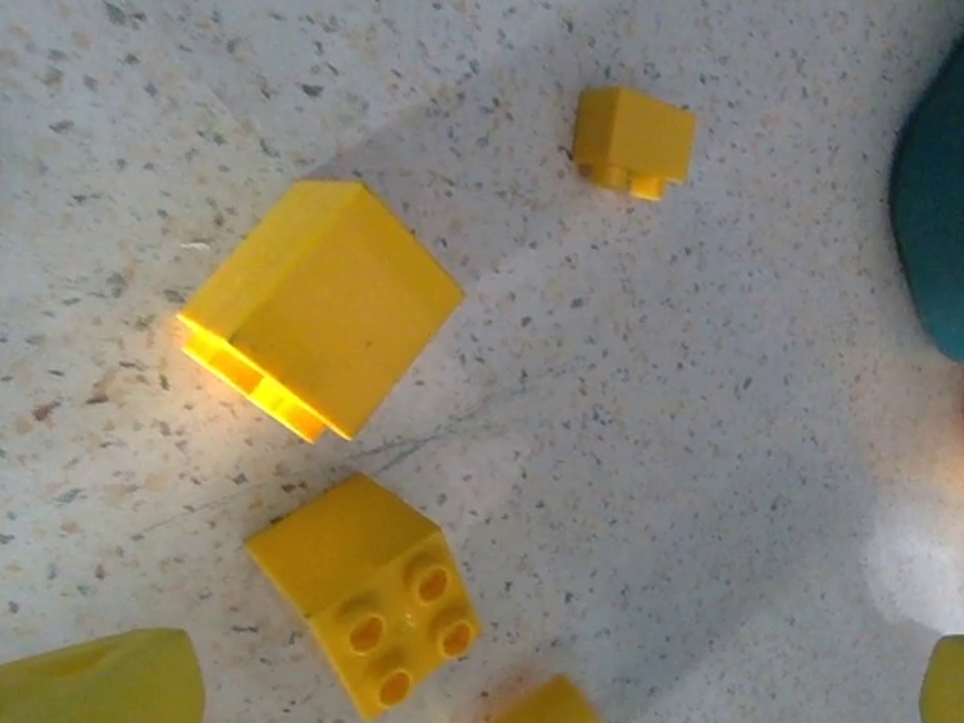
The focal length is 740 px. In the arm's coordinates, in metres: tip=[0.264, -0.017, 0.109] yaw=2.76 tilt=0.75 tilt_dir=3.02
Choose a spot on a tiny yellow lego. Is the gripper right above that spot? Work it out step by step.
Tiny yellow lego: pixel (366, 569)
Where the gripper would land: (266, 457)
Offset right in the picture ≈ 0.005 m
Offset up in the picture ≈ -0.015 m
Picture right, in the arm's axes = (cos(yaw), sin(yaw)) = (cos(2.76), sin(2.76)) = (-0.928, 0.372)
Picture up, in the arm's axes = (-sin(yaw), cos(yaw)) = (-0.372, -0.928)
Move = offset right · picture right + offset up · picture up = 0.005 · (-0.928, 0.372) + (-0.015) · (-0.372, -0.928) = (0.001, 0.016) m
New position = tip + move = (0.264, -0.017) + (0.001, 0.016) = (0.265, -0.001) m
Distance to move = √(0.001² + 0.016²) = 0.016 m
Lined up (within 0.02 m)? 0.016 < 0.02, so yes
